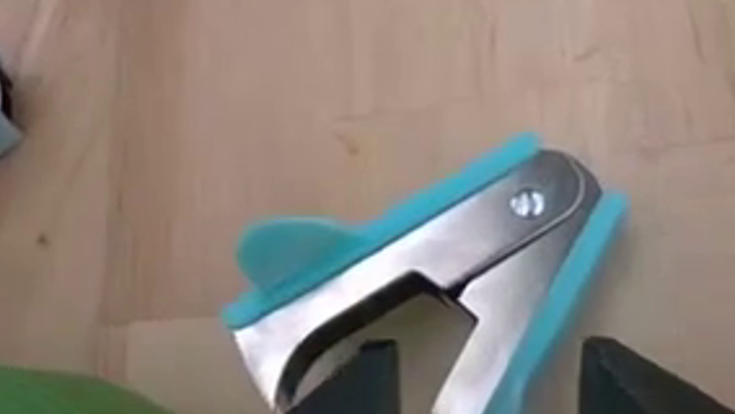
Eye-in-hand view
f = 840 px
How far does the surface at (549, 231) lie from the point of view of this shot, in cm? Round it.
approx. 12 centimeters
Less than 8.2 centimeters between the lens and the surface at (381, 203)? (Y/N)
N
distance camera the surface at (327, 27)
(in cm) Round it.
approx. 15 centimeters
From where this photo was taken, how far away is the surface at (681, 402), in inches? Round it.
approx. 3 inches
